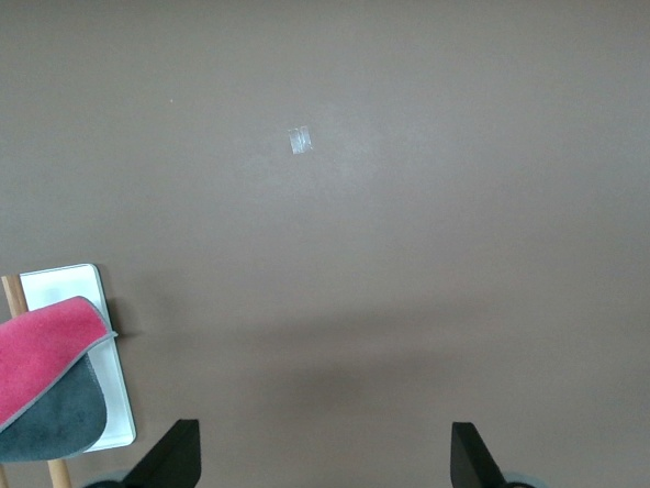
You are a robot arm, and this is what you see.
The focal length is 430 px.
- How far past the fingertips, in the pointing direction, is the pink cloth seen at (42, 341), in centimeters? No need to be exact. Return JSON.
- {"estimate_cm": 27}
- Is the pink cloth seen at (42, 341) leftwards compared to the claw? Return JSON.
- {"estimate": true}
